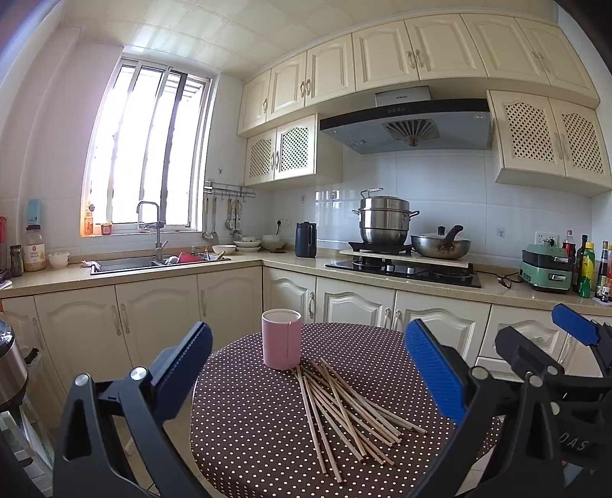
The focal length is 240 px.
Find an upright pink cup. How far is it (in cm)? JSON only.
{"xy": [282, 337], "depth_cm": 43.8}
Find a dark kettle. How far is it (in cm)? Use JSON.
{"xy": [305, 239], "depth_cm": 152.1}
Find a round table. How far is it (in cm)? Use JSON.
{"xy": [249, 428], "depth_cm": 27.6}
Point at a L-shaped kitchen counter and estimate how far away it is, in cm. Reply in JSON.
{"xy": [298, 264], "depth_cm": 127.3}
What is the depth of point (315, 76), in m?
1.218
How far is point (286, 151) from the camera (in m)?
1.583
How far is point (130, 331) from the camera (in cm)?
79.1
